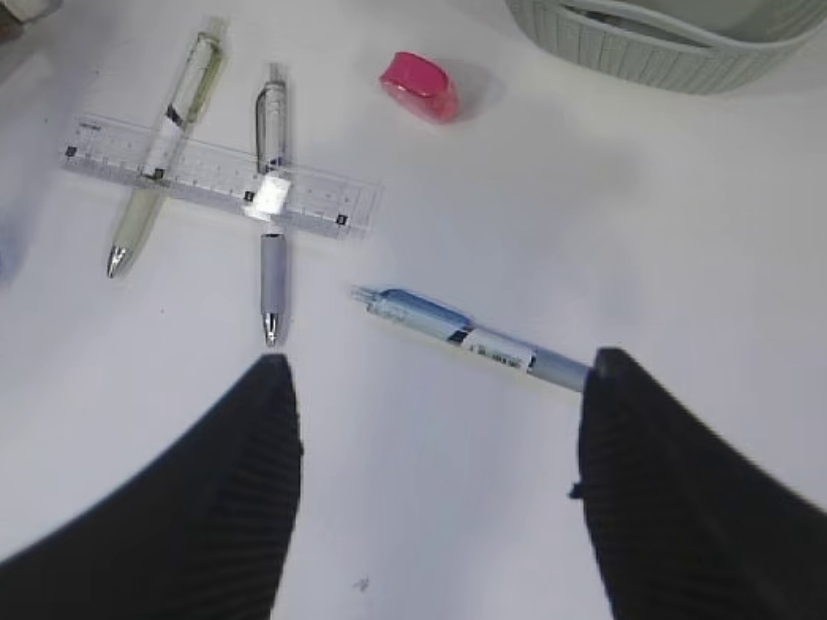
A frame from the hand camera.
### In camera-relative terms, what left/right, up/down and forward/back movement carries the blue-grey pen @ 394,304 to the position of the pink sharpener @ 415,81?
0.010 m right, 0.109 m up and 0.003 m back

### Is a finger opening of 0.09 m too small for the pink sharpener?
no

